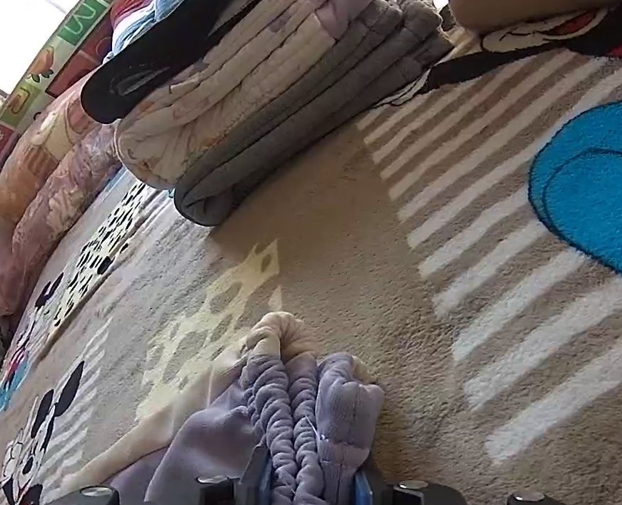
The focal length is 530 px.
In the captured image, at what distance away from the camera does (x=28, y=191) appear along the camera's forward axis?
131.7 centimetres

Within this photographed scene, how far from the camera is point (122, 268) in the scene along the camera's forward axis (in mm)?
592

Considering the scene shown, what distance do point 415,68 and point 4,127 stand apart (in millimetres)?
1645

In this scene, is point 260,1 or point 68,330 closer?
point 260,1

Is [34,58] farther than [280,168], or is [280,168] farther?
[34,58]

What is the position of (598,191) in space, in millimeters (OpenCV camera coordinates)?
(104, -25, 174)

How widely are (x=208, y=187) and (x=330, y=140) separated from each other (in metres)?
0.10

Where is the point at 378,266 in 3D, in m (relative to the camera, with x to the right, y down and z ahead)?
(0.031, 0.006, 0.244)

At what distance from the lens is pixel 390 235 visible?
0.831 ft

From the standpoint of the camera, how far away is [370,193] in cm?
29.2

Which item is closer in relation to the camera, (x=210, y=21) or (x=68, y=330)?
(x=210, y=21)

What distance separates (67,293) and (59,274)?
9.61 inches

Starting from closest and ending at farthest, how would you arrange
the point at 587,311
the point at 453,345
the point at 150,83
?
the point at 587,311 → the point at 453,345 → the point at 150,83

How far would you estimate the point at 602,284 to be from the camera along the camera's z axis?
149 millimetres

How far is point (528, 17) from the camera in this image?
0.28 meters

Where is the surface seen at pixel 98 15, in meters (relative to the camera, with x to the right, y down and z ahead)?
(-0.640, -0.749, 1.431)

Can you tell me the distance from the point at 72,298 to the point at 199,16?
55.7cm

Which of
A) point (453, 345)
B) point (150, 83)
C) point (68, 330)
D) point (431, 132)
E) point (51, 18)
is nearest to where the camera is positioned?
point (453, 345)

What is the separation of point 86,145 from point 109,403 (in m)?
1.02

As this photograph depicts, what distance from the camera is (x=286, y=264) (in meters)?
0.31

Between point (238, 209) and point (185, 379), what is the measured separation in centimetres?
14.9

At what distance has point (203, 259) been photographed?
406 mm

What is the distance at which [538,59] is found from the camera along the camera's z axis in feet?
0.82
